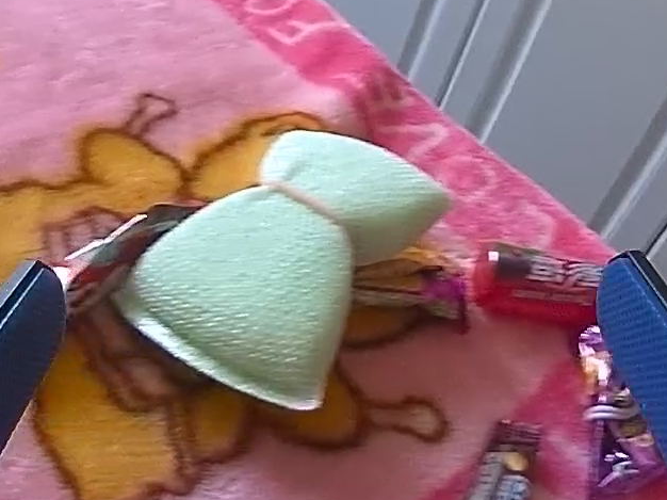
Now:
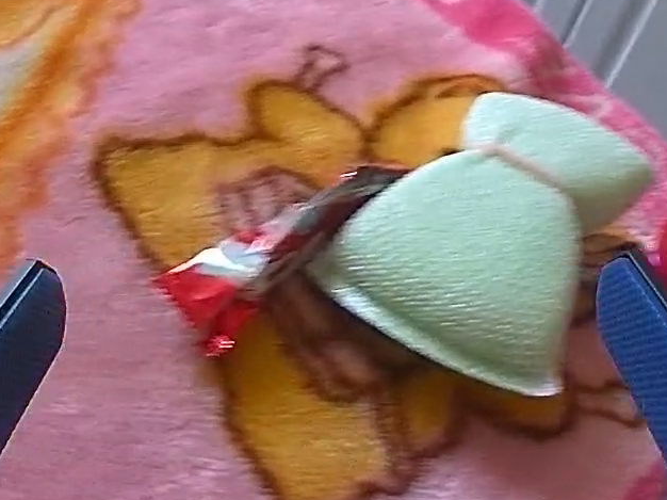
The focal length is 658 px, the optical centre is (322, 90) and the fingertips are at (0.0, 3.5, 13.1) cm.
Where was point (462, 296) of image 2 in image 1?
[230, 320]
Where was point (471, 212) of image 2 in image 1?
[246, 244]
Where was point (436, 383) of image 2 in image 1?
[225, 397]
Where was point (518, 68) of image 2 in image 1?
[344, 104]
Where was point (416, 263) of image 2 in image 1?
[192, 290]
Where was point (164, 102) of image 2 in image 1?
[4, 152]
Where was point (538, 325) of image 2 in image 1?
[298, 346]
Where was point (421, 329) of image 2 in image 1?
[199, 349]
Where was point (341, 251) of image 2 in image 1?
[135, 280]
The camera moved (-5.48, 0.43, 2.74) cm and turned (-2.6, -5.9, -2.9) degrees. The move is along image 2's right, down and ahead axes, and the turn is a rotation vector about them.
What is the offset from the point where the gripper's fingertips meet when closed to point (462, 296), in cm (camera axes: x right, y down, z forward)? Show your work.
Match in image 1: (230, 320)
Lens distortion: too large to triangulate
Estimated depth ≈ 18.7 cm
Right of the camera ≈ 4.2 cm
Down from the camera ≈ 6.2 cm
From the fingertips = (right, down, depth) - fingertips = (4.2, 6.2, 18.7) - (0.0, 3.5, 13.1) = (4.2, 2.7, 5.6) cm
Would closing now pinch that exact spot? no
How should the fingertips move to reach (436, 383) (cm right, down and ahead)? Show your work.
Match in image 1: (225, 397)
Lens distortion: too large to triangulate
Estimated depth ≈ 19.8 cm
Right of the camera ≈ 3.7 cm
Down from the camera ≈ 9.6 cm
From the fingertips = (right, down, depth) - fingertips = (3.7, 9.6, 19.8) - (0.0, 3.5, 13.1) = (3.7, 6.1, 6.7) cm
Would closing now pinch that exact spot? no
